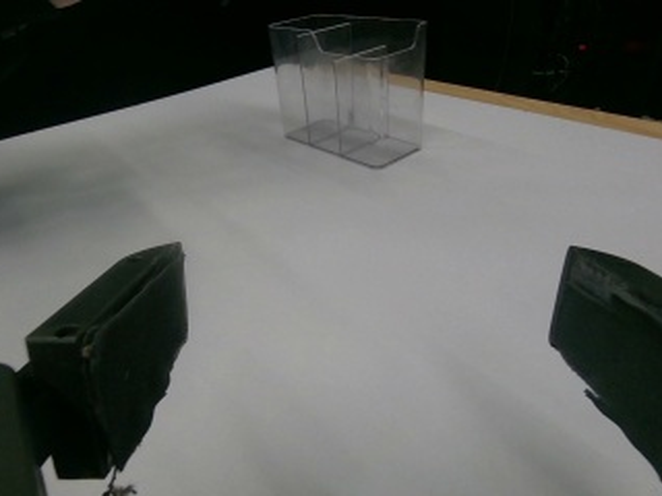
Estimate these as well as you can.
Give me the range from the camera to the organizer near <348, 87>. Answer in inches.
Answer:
roughly 13.5 in
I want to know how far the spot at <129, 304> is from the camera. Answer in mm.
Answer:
roughly 69 mm
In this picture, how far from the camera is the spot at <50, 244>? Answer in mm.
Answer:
roughly 310 mm
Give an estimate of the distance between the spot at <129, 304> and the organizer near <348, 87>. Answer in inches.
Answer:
roughly 12.1 in
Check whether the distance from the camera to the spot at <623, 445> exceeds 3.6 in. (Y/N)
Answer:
Y
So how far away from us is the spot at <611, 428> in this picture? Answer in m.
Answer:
roughly 0.168 m
